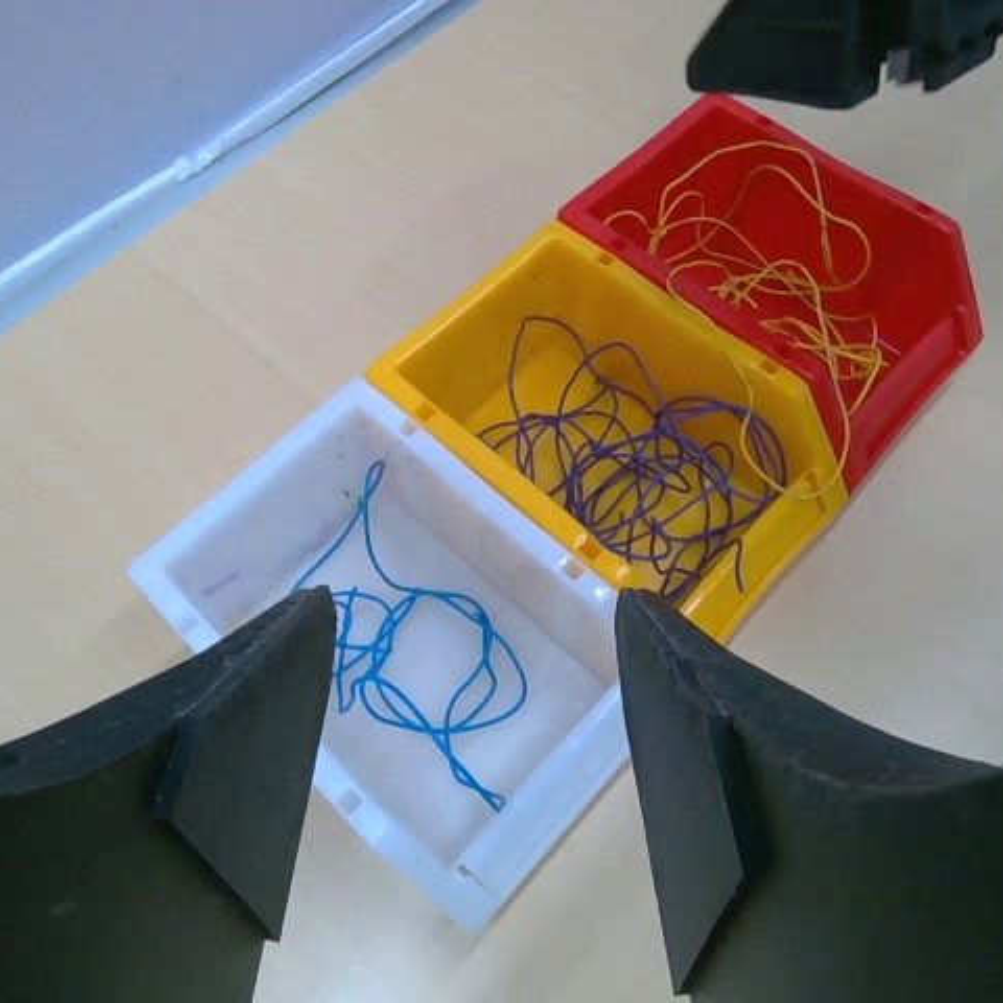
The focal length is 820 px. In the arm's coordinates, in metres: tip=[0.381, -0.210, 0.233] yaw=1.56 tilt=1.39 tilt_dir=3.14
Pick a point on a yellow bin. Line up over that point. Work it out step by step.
Yellow bin: pixel (446, 375)
Spot straight below the gripper: (516, 800)
Error right in the picture ≈ -0.027 m
Error up in the picture ≈ 0.174 m
Picture right, in the arm's axes = (cos(yaw), sin(yaw)) = (cos(1.56), sin(1.56)) = (0.011, 1.000)
Picture up, in the arm's axes = (-sin(yaw), cos(yaw)) = (-1.000, 0.011)
Move = error right · picture right + error up · picture up = -0.027 · (0.011, 1.000) + 0.174 · (-1.000, 0.011) = (-0.174, -0.025) m
New position = tip + move = (0.381, -0.210) + (-0.174, -0.025) = (0.207, -0.235) m
Length of the move = √((-0.174)² + (-0.025)²) = 0.176 m
Lined up to begin with (within 0.02 m)? 0.176 ≥ 0.02, so no
